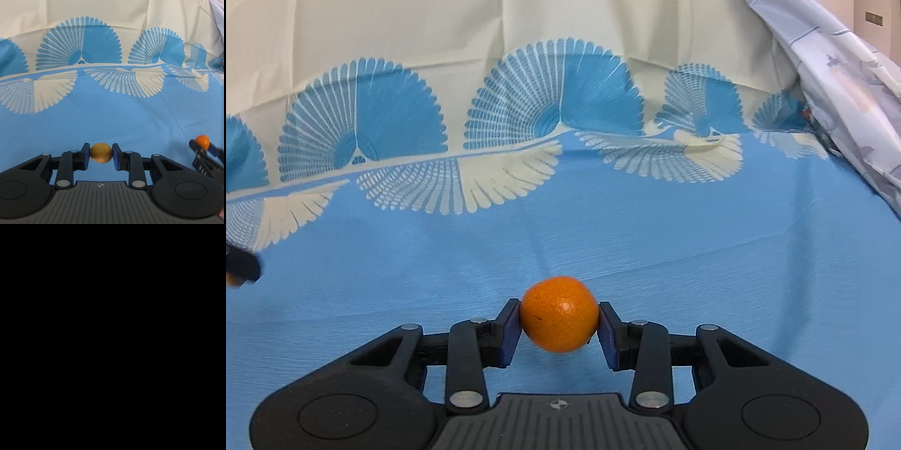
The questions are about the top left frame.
Between the spot at pixel <203, 161> and the tablecloth at <105, 113>, the one that lies farther from the camera is the tablecloth at <105, 113>.
Relative to the camera, the spot at pixel <54, 72> sits at a depth of 33.6 cm.
The distance separating the spot at pixel <130, 116> and the tablecloth at <105, 113> is roughly 5.7 cm.
distance from the spot at pixel <54, 72> to the spot at pixel <163, 153> is roughly 35.7 cm
